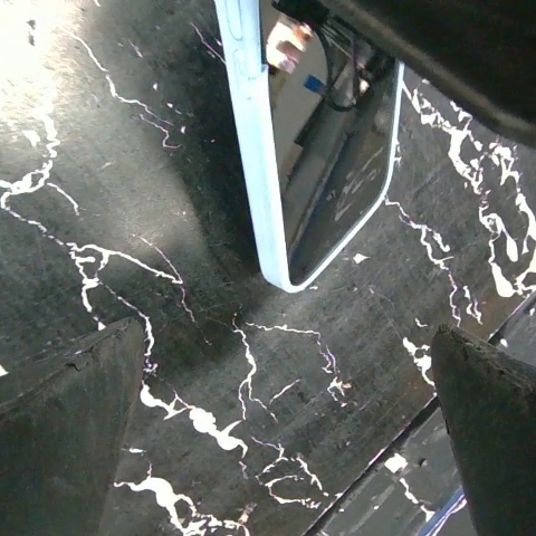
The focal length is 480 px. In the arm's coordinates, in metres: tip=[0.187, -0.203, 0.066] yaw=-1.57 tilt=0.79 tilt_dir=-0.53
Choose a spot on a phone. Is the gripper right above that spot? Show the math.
Phone: at (314, 80)
Spot straight below the gripper: (228, 291)
Error right in the picture: about -0.003 m
Error up in the picture: about 0.069 m
Picture right, in the arm's axes = (cos(yaw), sin(yaw)) = (cos(-1.57), sin(-1.57)) = (0.001, -1.000)
Picture up, in the arm's axes = (-sin(yaw), cos(yaw)) = (1.000, 0.001)
Move = error right * picture right + error up * picture up = -0.003 * (0.001, -1.000) + 0.069 * (1.000, 0.001) = (0.069, 0.003) m
Goal = tip + move = (0.187, -0.203) + (0.069, 0.003) = (0.256, -0.200) m
Distance to move = sqrt(0.069^2 + 0.003^2) = 0.069 m
Lined up (within 0.02 m)? 0.069 >= 0.02, so no
